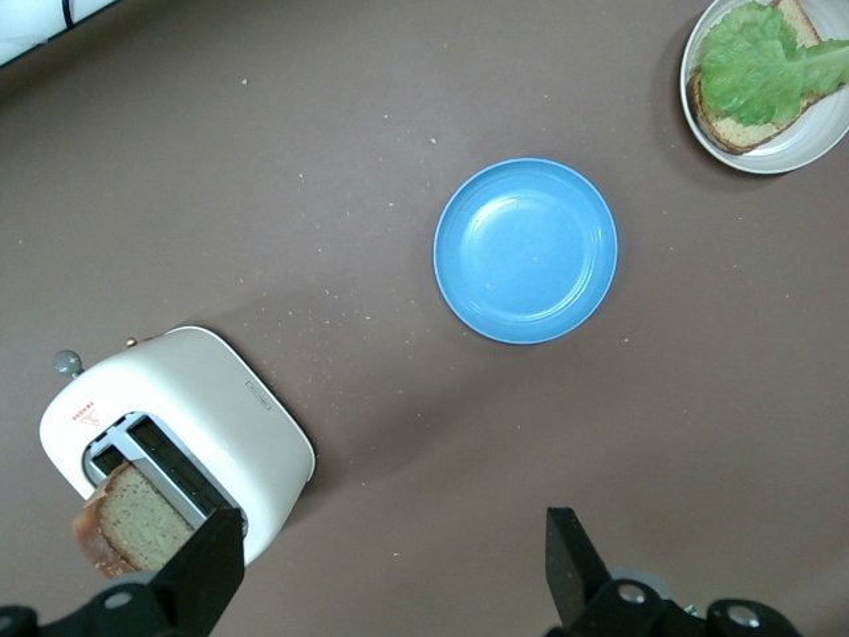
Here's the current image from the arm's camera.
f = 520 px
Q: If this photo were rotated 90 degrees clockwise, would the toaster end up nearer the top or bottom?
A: Top.
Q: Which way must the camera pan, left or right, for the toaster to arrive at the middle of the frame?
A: Left.
